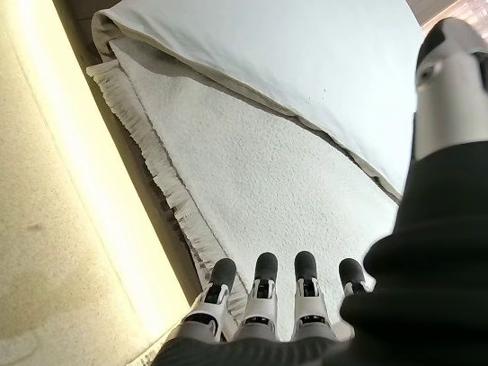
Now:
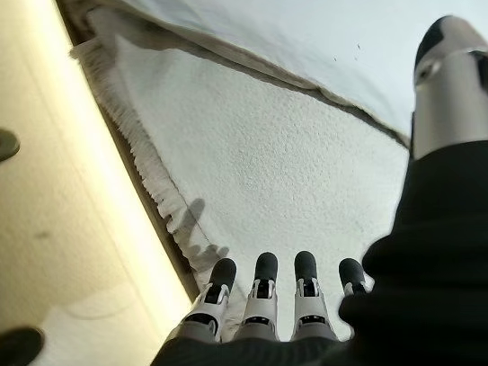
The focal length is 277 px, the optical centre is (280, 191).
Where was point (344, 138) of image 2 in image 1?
[314, 153]
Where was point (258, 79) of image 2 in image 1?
[252, 106]
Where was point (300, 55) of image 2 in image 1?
[285, 92]
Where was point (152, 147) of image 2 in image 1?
[164, 151]
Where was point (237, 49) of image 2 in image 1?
[239, 82]
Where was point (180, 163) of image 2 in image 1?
[188, 164]
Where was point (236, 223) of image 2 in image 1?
[233, 213]
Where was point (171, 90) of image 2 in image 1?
[182, 107]
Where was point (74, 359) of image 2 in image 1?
[61, 346]
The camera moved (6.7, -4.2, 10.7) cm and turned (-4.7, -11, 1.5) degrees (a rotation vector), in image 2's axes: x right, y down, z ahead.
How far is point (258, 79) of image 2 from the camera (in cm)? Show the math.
Same point in image 1: (252, 106)
Lens distortion: small
With the camera's turn undone = (252, 106) rotated by (4.7, 11, -1.5) degrees = (303, 81)
Shift in x = 303 - 258 = 45 px
Pixels from centre = 303 - 280 = 23 px
Depth = (focal length * move right - pixels from centre * move ahead) / shift = (277 * 6.7 - 23 * 10.7) / 45 = (1855.9 - 246.1) / 45 = 1609.8 / 45 = 35.8 cm
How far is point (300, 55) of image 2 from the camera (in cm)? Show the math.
Same point in image 1: (285, 92)
Lens distortion: small
With the camera's turn undone = (285, 92) rotated by (4.7, 11, -1.5) degrees = (337, 62)
Shift in x = 337 - 300 = 37 px
Pixels from centre = 337 - 280 = 57 px
Depth = (focal length * move right - pixels from centre * move ahead) / shift = (277 * 6.7 - 57 * 10.7) / 37 = (1855.9 - 609.9) / 37 = 1246 / 37 = 33.7 cm
